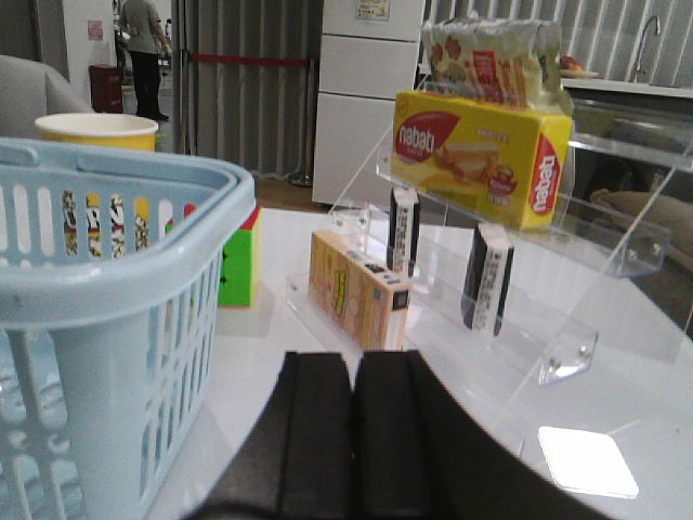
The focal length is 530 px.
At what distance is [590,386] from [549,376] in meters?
0.171

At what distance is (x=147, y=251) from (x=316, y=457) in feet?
0.587

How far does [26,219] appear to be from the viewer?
0.429 m

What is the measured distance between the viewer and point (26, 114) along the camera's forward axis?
5.194ft

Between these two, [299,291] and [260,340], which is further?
[299,291]

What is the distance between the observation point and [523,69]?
47.2cm

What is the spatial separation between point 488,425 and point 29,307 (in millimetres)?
353

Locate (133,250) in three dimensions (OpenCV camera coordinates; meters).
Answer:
(-0.165, 0.003, 0.422)

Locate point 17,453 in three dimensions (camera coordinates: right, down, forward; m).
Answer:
(-0.160, 0.101, 0.264)

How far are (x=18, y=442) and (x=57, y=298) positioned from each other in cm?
10.5

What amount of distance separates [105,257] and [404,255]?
0.854ft

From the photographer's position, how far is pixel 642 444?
1.405 feet

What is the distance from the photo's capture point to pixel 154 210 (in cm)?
41.0

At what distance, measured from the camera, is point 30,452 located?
0.863 feet

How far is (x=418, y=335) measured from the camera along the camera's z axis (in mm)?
562

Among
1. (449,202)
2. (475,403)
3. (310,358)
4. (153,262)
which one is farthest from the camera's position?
(449,202)

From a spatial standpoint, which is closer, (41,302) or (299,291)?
(41,302)

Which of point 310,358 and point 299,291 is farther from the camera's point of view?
point 299,291

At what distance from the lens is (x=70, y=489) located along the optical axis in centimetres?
27.6

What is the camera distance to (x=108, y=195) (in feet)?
1.346

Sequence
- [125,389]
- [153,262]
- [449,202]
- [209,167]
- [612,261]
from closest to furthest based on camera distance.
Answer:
[153,262] → [125,389] → [612,261] → [209,167] → [449,202]

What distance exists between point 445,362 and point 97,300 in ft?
1.231

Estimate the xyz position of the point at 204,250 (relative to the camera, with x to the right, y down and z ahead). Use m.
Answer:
(-0.070, 0.002, 0.268)
